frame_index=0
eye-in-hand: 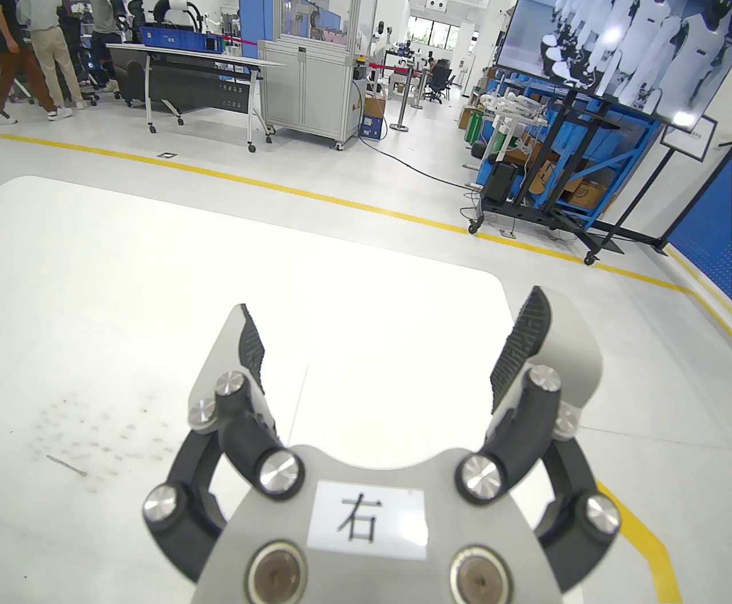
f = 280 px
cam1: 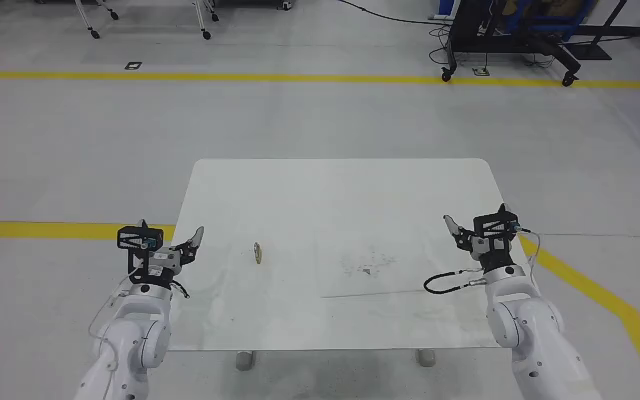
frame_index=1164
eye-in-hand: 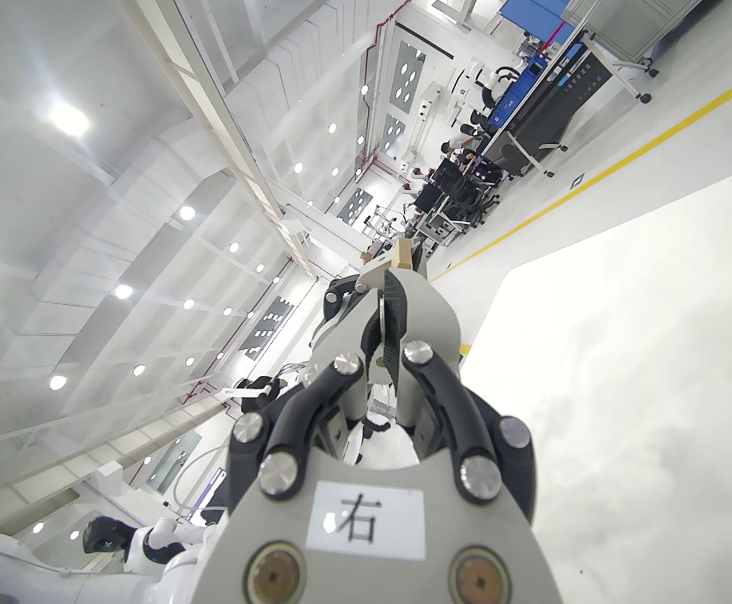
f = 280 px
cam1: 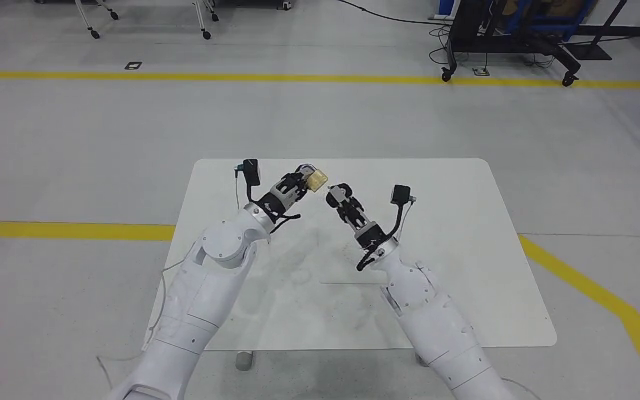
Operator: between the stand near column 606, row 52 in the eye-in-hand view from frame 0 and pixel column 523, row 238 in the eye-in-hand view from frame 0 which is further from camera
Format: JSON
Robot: {"answer": "pixel column 523, row 238 in the eye-in-hand view from frame 0"}
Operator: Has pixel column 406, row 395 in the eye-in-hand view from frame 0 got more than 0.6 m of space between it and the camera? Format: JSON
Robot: {"answer": false}
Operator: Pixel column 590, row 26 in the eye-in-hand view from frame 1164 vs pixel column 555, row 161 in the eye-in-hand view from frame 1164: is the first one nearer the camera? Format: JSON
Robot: {"answer": true}
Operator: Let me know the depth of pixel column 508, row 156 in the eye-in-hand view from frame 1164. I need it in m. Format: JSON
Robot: {"answer_m": 3.37}
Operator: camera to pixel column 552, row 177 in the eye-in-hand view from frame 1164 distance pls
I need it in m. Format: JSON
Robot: {"answer_m": 2.71}
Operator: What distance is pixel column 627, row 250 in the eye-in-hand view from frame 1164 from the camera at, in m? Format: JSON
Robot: {"answer_m": 0.33}
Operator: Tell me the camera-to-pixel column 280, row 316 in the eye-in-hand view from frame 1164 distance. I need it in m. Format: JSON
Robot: {"answer_m": 6.93}
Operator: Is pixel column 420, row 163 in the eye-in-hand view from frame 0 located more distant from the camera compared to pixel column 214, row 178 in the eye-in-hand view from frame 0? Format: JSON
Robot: {"answer": true}
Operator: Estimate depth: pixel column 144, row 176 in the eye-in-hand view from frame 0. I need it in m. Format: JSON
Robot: {"answer_m": 1.94}
